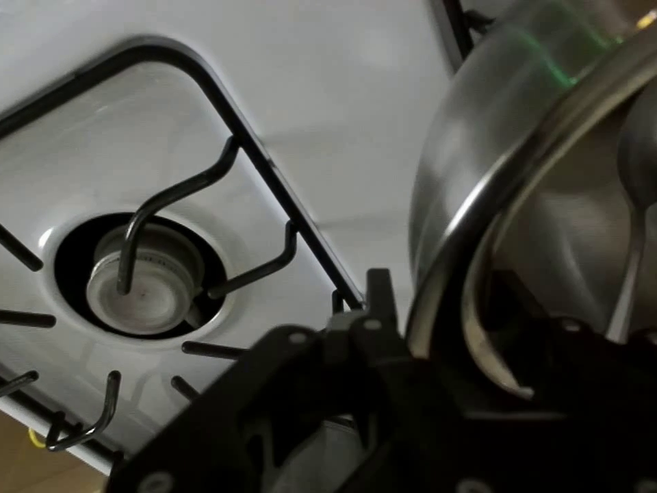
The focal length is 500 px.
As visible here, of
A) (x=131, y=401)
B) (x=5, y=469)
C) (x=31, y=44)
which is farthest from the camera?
(x=5, y=469)

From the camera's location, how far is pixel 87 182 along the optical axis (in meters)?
0.270

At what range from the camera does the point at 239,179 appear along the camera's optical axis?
0.880 ft

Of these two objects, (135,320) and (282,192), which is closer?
(282,192)

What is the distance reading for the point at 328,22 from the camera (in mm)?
219

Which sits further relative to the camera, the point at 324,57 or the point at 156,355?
the point at 156,355

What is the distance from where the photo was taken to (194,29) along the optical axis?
218 mm

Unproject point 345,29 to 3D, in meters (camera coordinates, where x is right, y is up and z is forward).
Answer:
(0.007, 0.095, 0.221)

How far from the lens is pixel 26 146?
0.252 metres

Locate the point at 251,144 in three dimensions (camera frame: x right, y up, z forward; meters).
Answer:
(-0.038, 0.050, 0.249)

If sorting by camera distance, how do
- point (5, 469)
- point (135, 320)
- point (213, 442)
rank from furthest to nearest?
point (5, 469)
point (135, 320)
point (213, 442)

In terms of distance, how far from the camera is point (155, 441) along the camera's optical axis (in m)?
0.089

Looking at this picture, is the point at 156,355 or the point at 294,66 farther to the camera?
the point at 156,355

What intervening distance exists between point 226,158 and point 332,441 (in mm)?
199

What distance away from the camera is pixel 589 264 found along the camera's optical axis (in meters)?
0.200

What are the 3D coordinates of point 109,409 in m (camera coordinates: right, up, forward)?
(-0.130, -0.097, 0.303)

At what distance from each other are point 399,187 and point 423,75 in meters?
0.060

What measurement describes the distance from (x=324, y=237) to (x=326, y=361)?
171mm

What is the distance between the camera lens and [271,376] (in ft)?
0.344

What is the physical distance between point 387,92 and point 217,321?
186 millimetres

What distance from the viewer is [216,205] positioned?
282 mm

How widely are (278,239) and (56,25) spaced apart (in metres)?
0.145

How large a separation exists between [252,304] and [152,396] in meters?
0.109
